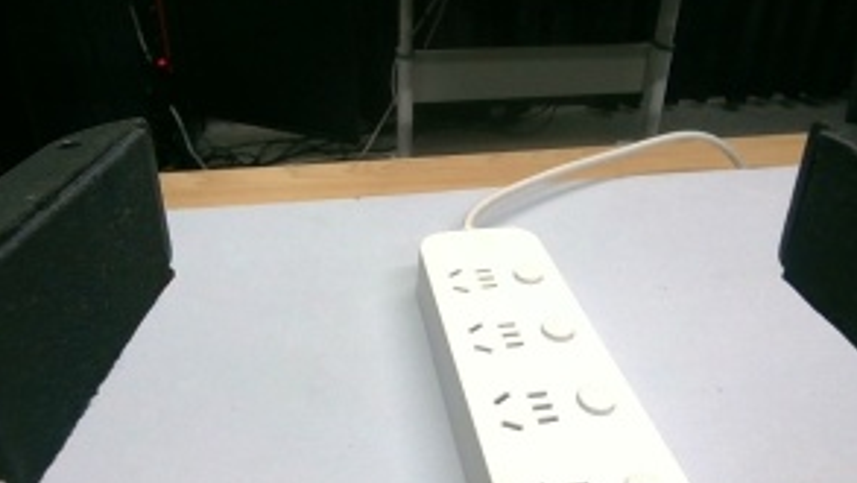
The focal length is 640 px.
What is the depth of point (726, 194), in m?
0.474
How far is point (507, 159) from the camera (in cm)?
56.2
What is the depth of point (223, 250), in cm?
39.5
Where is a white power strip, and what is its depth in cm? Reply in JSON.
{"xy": [565, 455], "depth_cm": 22.6}
